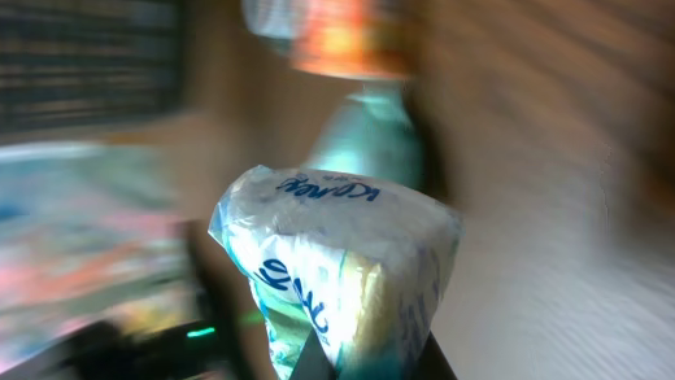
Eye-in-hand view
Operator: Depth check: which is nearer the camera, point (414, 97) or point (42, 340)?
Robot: Point (414, 97)
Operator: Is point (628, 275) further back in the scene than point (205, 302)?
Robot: Nope
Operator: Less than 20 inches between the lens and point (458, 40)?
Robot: Yep
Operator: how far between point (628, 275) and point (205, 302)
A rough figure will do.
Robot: 20 inches
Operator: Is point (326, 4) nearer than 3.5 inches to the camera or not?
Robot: Nope
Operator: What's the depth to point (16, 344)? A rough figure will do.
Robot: 41 inches
